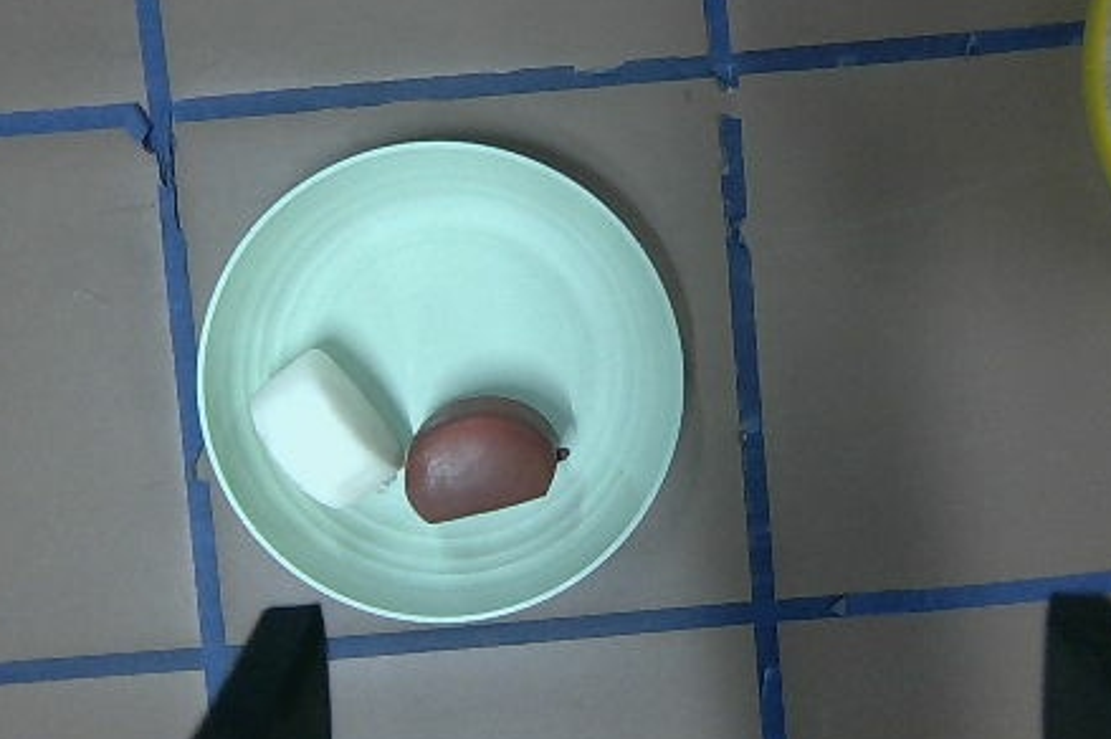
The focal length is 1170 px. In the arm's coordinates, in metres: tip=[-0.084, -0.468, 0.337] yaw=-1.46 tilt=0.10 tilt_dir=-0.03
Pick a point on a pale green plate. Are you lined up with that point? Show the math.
Pale green plate: pixel (454, 269)
Spot straight below the gripper: (612, 337)
Gap right in the image: about -0.067 m
Gap up in the image: about 0.030 m
Image right, in the arm's axes = (cos(yaw), sin(yaw)) = (cos(-1.46), sin(-1.46)) = (0.111, -0.994)
Image up, in the arm's axes = (-sin(yaw), cos(yaw)) = (0.994, 0.111)
Move = gap right * image right + gap up * image up = -0.067 * (0.111, -0.994) + 0.030 * (0.994, 0.111) = (0.022, 0.070) m
Target = tip + move = (-0.084, -0.468) + (0.022, 0.070) = (-0.062, -0.398) m
Distance to move = sqrt(0.022^2 + 0.070^2) = 0.073 m
Lined up (within 0.02 m)? 0.073 >= 0.02, so no
